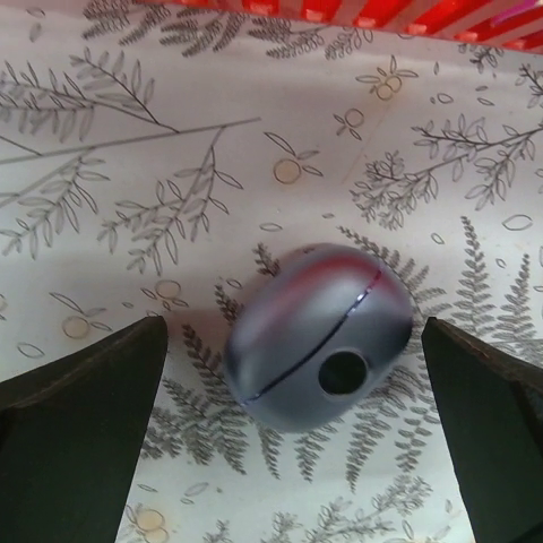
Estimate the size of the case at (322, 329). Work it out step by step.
Real span ≈ 6.2 cm
Edge pixels: (244, 408), (386, 266)
Span in pixels = √((386 − 244)² + (408 − 266)²) = 201 px
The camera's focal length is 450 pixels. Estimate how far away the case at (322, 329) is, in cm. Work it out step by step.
Distance = focal length × real span / span in pixels = 450 × 6.2 / 201 = 13.9 cm
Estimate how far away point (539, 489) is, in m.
0.08
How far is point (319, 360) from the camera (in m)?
0.13
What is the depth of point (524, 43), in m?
0.12
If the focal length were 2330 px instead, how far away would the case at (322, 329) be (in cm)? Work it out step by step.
Distance = focal length × real span / span in pixels = 2330 × 6.2 / 201 = 71.9 cm
